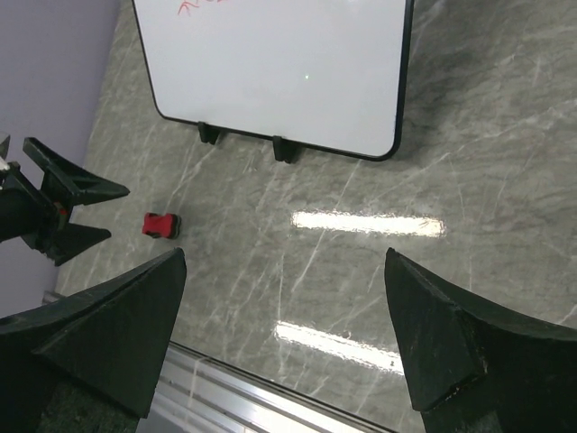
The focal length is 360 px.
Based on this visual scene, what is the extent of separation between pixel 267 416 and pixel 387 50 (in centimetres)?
39.8

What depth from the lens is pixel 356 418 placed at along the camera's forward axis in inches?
13.55

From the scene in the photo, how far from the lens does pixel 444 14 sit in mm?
374

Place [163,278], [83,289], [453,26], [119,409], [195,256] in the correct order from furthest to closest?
[83,289] → [195,256] → [453,26] → [163,278] → [119,409]

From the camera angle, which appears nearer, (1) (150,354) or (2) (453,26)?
(1) (150,354)

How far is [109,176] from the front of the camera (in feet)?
2.309

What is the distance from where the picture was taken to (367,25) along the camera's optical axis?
308 mm

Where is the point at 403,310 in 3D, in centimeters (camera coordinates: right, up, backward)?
(3.7, -3.3, -12.0)

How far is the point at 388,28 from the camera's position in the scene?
0.298m

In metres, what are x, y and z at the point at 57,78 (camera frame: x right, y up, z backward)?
(-0.515, 0.293, -0.756)

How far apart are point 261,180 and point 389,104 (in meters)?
0.206

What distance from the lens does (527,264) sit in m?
0.291

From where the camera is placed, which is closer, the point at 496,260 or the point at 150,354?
the point at 150,354

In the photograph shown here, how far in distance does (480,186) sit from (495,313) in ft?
0.899

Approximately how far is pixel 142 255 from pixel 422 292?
572mm

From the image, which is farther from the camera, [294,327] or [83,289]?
[83,289]

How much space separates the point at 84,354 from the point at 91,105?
89.3 cm

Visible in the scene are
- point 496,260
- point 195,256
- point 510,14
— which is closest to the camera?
point 496,260

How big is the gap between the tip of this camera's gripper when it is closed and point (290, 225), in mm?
284

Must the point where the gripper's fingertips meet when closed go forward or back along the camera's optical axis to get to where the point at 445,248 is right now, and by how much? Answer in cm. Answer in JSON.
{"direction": "forward", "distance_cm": 18.0}

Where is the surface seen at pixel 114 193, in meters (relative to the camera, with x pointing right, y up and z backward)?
(-0.228, 0.027, -0.445)

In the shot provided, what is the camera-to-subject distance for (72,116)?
78.1 cm

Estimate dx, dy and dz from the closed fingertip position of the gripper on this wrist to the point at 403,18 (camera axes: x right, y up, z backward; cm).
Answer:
(9.4, 17.9, -13.8)

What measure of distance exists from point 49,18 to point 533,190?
93.5 centimetres

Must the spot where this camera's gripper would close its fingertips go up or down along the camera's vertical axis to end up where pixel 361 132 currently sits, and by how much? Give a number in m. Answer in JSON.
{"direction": "up", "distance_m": 0.101}

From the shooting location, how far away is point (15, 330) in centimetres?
6.6

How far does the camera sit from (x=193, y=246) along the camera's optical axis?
524mm
